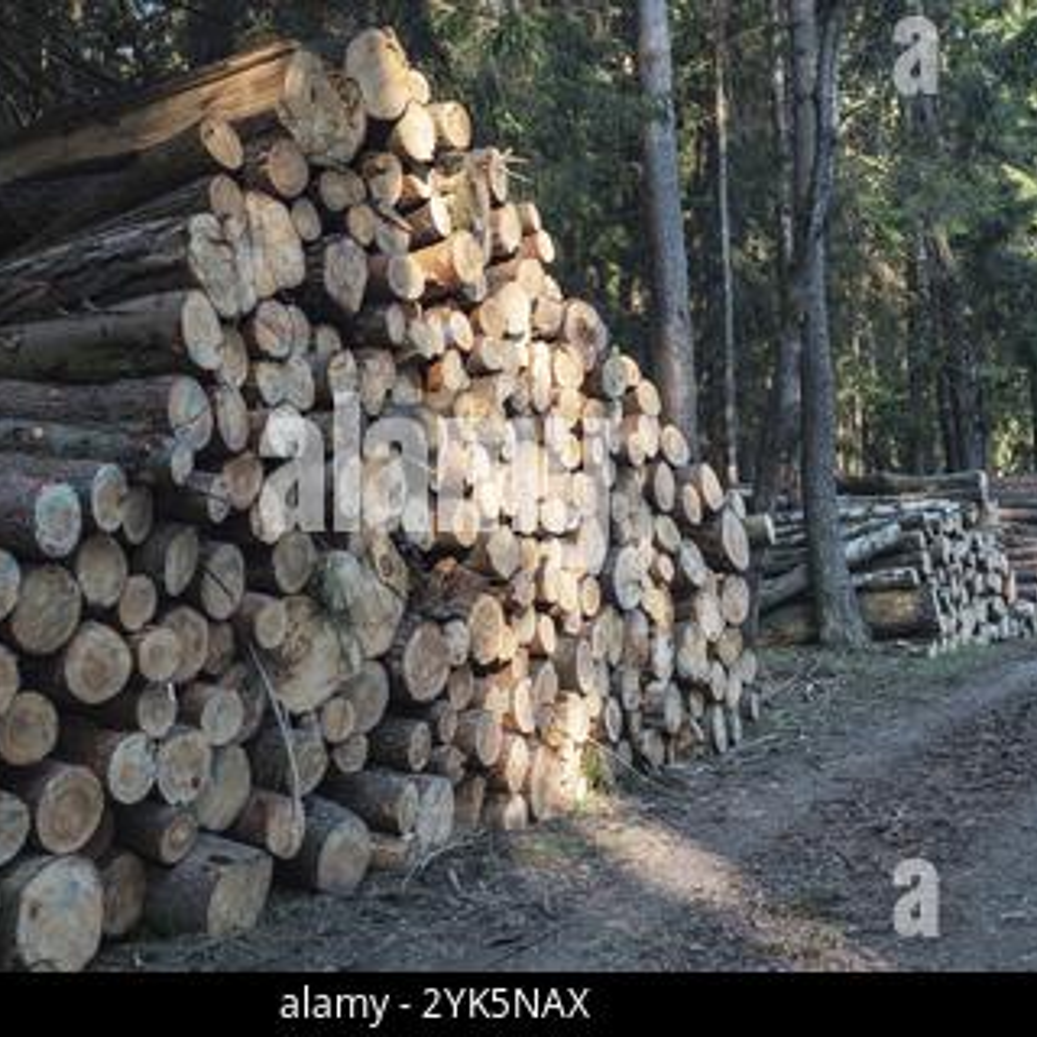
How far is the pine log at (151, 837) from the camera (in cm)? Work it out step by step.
Opposite edges: (116, 833), (199, 833)
Real span ≈ 29.6 cm
Span in pixels = 199 - 116 = 83 px
Focal length ≈ 1410 px
Depth = focal length * real span / span in pixels = 1410 * 29.6 / 83 = 502.8 cm
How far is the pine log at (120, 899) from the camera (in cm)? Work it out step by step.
Opposite edges: (118, 849), (123, 936)
Real span ≈ 30.7 cm
Span in pixels = sqrt((123 - 118)^2 + (936 - 849)^2) = 87 px
Depth = focal length * real span / span in pixels = 1410 * 30.7 / 87 = 497.6 cm
